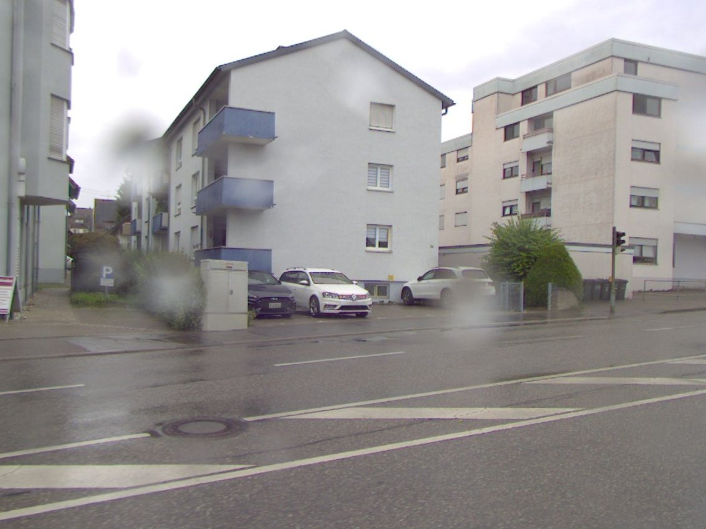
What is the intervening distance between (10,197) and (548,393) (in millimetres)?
13108

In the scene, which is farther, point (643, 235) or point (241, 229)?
point (643, 235)

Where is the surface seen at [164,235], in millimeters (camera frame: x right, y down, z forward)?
(-12891, -1874, 40673)

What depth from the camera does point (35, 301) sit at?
1872 cm

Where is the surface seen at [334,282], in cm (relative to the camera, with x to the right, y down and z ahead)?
(-60, 54, 1859)

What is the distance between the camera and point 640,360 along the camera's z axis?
35.2ft

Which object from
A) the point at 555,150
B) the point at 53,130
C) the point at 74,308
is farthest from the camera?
the point at 555,150

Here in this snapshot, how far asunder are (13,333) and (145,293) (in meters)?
8.40

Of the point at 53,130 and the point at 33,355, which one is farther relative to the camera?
the point at 53,130

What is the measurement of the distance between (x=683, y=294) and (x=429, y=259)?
12.4 m

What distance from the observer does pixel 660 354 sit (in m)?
11.6

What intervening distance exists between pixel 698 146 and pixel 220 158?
34.4 metres

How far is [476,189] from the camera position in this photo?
50.7m

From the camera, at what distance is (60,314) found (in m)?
15.2

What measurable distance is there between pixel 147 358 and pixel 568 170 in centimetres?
3768

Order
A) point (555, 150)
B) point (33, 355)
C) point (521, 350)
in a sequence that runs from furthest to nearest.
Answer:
point (555, 150), point (521, 350), point (33, 355)

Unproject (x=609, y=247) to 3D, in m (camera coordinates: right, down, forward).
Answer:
(9.60, -0.61, 24.48)

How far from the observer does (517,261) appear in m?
26.4

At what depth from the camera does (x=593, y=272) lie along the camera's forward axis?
29.7 metres

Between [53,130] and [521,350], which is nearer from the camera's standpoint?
[521,350]

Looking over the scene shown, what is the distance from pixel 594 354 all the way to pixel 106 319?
35.8ft

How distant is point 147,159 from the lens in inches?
1609

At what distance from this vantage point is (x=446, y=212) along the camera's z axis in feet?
189
